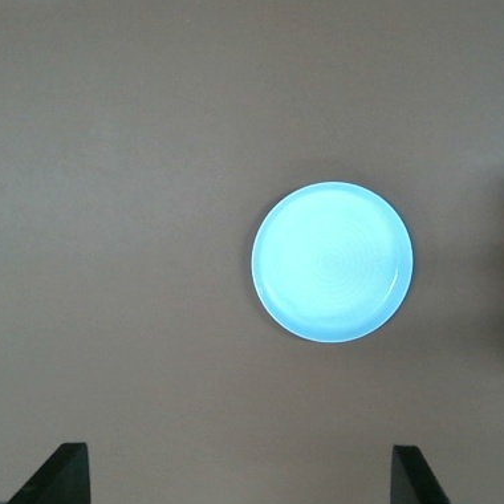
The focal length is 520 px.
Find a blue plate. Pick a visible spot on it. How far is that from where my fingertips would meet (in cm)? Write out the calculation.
Where the fingertips would meet: pixel (239, 474), depth ≈ 16.4 cm
Blue plate: pixel (330, 264), depth ≈ 60.7 cm
Ahead = object depth − fingertip depth = 60.7 − 16.4 = 44.3 cm
Right of the fingertips ≈ 8.0 cm
Down from the fingertips ≈ -8.1 cm
Straight-line distance = √(ahead² + right² + down²) = √(44.3² + 8.0² + (-8.1)²) = 45.7 cm
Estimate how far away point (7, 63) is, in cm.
58.5
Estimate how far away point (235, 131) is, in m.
0.59
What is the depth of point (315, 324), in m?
0.61
